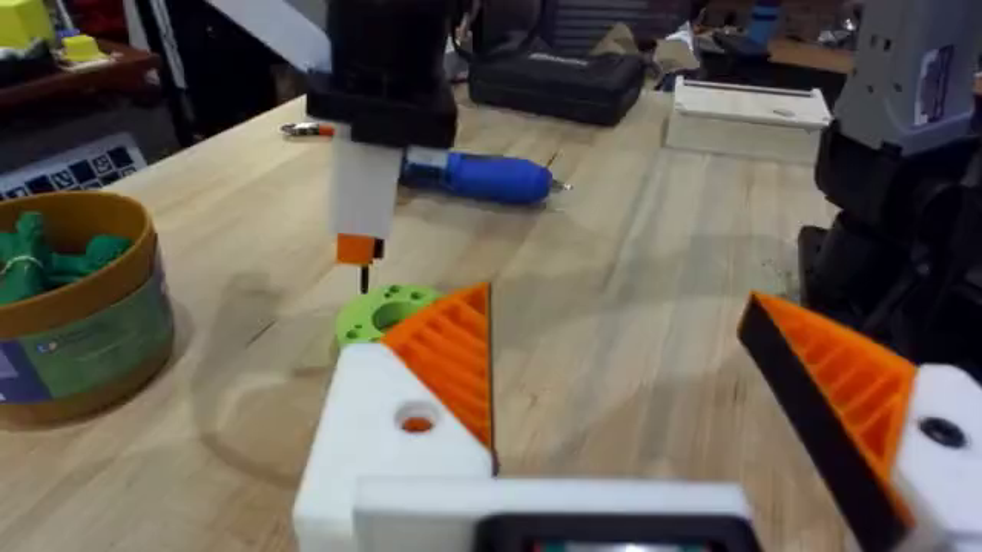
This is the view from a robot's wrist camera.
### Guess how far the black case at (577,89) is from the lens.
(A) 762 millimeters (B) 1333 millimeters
(A) 762 millimeters

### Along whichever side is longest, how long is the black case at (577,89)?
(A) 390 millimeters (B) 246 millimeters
(B) 246 millimeters

